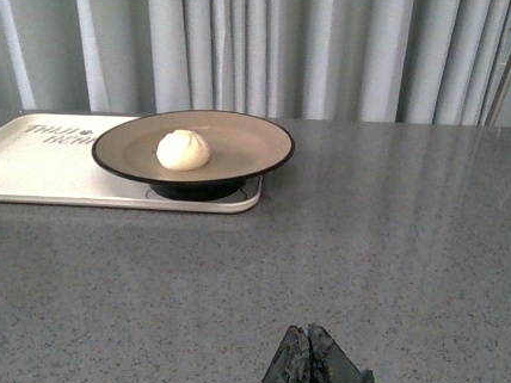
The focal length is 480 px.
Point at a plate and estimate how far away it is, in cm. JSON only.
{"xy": [248, 144], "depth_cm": 58.3}
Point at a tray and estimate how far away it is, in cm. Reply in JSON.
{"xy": [36, 160], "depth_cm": 60.9}
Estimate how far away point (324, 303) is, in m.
0.379
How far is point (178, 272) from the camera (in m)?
0.411
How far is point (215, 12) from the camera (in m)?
0.707
